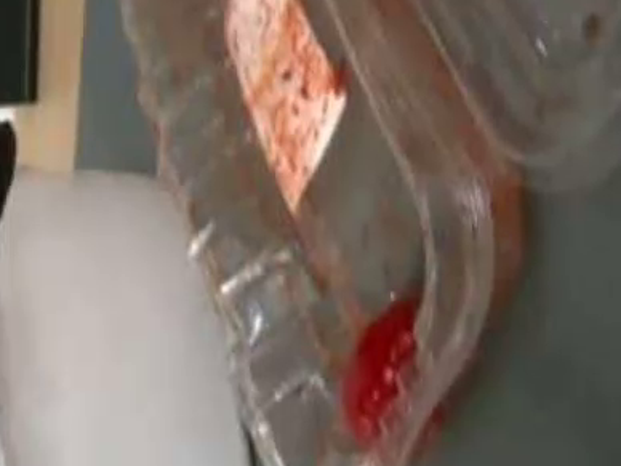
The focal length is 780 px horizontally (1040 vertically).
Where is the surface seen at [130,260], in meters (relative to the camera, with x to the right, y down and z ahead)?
(-0.066, 0.007, 0.284)

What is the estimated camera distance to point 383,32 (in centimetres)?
16.5

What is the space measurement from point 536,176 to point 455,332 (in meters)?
0.029

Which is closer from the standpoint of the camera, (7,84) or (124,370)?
(124,370)

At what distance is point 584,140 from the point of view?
137mm

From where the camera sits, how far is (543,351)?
0.157 meters

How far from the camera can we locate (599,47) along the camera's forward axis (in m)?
0.130

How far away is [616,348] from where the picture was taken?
0.464ft

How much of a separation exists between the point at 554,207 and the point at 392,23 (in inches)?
1.74

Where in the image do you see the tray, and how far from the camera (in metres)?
(405, 50), 0.162 metres

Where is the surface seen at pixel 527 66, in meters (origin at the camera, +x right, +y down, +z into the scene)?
(0.040, -0.024, 0.145)

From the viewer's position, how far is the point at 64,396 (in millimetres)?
244

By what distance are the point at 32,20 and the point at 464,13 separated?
0.524 m

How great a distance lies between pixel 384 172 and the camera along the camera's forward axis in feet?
0.585

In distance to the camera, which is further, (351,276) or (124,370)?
(124,370)

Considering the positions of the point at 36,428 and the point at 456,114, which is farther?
the point at 36,428

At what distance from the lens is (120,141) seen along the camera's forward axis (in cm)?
41.3

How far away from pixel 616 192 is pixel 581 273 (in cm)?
1.5
